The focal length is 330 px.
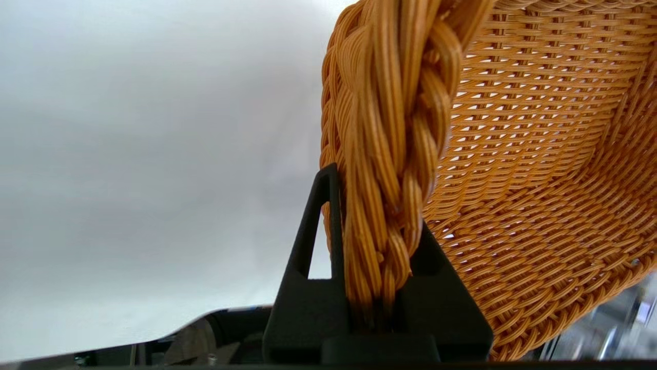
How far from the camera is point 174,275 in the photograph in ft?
0.895

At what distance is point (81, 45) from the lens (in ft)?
0.644

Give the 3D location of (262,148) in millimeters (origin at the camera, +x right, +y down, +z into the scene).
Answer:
(-64, -36, 294)

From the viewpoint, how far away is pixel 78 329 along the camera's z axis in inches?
9.32

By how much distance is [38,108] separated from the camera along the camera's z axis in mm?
192

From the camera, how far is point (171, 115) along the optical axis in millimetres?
239

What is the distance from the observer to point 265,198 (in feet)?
1.017

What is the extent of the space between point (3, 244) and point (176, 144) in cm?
11.6

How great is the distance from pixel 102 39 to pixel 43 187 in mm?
98

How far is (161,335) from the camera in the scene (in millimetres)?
279

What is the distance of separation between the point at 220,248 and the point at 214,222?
26mm

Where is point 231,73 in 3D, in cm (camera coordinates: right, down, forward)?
(-8.0, -9.1, 25.9)

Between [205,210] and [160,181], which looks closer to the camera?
[160,181]

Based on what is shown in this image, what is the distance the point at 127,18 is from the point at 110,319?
0.215m

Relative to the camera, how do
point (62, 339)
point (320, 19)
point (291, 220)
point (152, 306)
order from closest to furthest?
point (62, 339), point (152, 306), point (320, 19), point (291, 220)

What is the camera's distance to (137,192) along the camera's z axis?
0.782 ft

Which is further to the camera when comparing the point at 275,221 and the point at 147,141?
the point at 275,221

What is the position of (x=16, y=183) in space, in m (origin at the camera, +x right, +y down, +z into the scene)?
(-0.188, -0.004, 0.195)

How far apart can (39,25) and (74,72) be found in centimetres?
2.6

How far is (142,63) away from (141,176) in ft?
0.255

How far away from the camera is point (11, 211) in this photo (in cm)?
19.6

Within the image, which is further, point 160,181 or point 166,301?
point 166,301

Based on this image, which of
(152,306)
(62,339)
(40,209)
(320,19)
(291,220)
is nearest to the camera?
(40,209)
